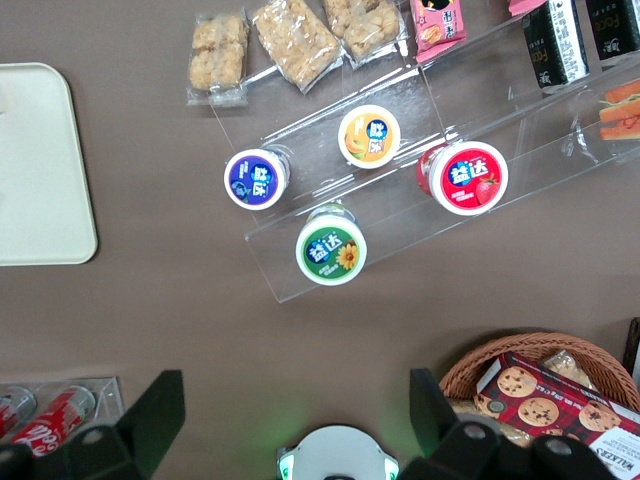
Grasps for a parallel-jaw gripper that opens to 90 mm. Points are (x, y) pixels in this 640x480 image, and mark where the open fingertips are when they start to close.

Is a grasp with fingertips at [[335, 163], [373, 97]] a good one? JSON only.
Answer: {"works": true}

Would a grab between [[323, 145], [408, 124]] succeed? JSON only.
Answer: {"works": false, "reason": "blocked"}

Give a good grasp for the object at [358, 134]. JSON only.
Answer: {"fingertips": [[358, 178], [377, 95]]}

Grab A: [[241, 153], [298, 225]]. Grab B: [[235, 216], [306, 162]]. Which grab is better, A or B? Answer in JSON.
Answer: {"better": "B", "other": "blocked"}

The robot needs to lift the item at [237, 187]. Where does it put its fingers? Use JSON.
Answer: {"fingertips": [[252, 214], [257, 137]]}

